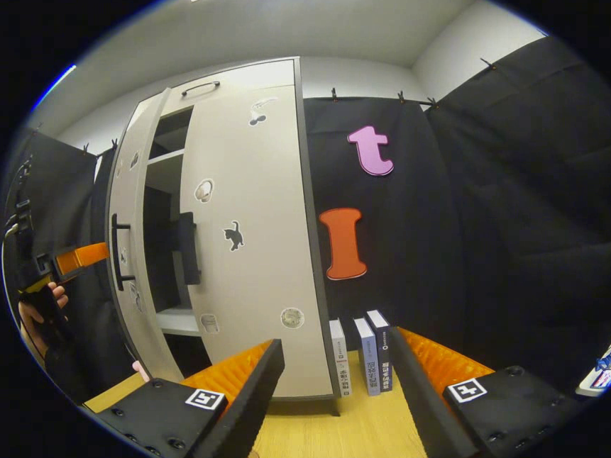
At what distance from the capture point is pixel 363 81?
121.9 cm

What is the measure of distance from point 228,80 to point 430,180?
911 millimetres

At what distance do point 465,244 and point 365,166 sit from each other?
0.598m

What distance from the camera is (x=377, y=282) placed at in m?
0.868

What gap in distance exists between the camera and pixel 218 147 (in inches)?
16.05

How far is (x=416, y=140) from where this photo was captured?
3.049 ft

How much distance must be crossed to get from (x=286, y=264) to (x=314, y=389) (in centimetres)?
30.2

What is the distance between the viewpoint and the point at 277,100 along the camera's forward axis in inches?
16.74

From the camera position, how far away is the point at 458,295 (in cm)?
84.0

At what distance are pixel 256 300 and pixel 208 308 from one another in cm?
9.8

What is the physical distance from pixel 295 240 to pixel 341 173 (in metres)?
0.618

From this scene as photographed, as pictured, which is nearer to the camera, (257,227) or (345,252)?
(257,227)

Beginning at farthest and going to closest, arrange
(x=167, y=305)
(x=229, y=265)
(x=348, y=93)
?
1. (x=348, y=93)
2. (x=167, y=305)
3. (x=229, y=265)

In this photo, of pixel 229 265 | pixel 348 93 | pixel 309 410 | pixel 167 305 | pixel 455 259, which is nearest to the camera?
pixel 229 265

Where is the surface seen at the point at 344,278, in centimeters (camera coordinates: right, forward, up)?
(15.0, 85.0, -21.7)

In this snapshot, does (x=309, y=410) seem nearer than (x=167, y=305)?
Yes

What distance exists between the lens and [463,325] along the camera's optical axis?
822 millimetres

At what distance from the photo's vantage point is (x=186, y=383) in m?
0.074

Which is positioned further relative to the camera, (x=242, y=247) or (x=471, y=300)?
(x=471, y=300)

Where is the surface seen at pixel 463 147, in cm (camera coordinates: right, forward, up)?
(69.4, 77.7, 43.5)

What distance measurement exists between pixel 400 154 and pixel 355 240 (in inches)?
19.56

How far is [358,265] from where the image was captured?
85.1 centimetres

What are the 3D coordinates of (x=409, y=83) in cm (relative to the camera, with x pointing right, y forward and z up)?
(74.0, 125.8, 128.4)
